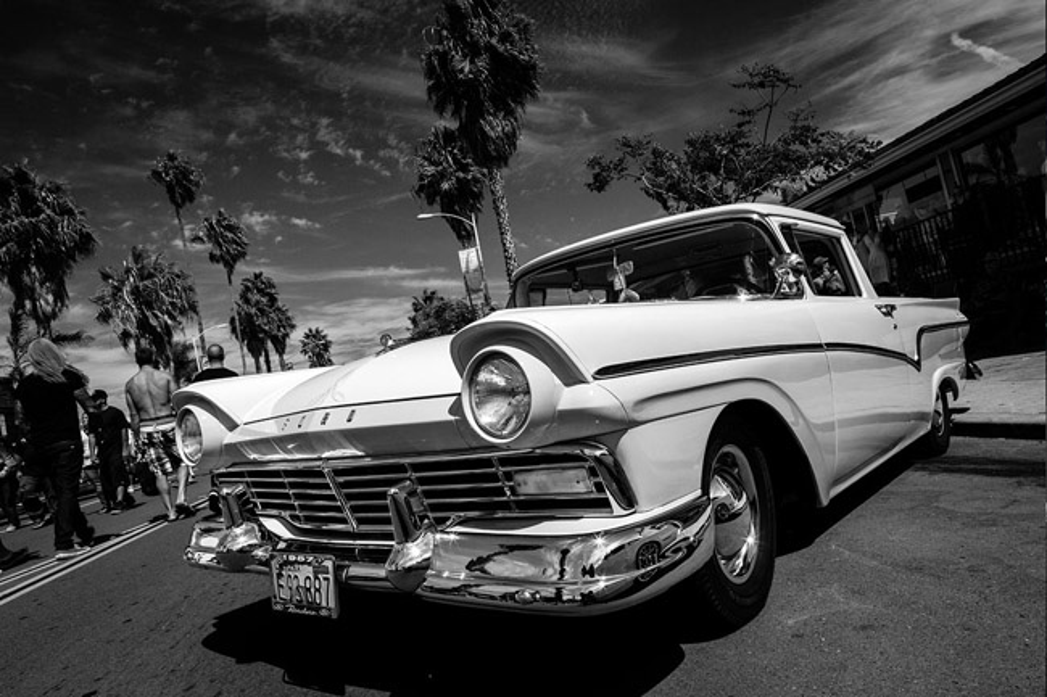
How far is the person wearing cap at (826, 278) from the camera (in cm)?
305.3
